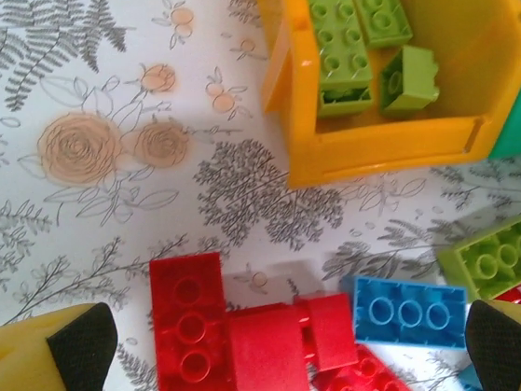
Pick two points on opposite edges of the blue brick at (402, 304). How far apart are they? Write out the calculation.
Real size: about 3.0 cm
Endpoints: (400, 343), (404, 282)
Size in the image = sqrt((404 - 400)^2 + (343 - 282)^2) = 61 px
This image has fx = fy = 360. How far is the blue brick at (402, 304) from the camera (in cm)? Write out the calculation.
Distance = focal length * real size / size in the image = 360 * 3.0 / 61 = 17.7 cm
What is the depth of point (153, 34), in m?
0.213
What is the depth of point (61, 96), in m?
0.193
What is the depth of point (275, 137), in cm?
21.5
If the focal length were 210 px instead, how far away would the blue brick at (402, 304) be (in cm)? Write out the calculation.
Distance = focal length * real size / size in the image = 210 * 3.0 / 61 = 10.3 cm
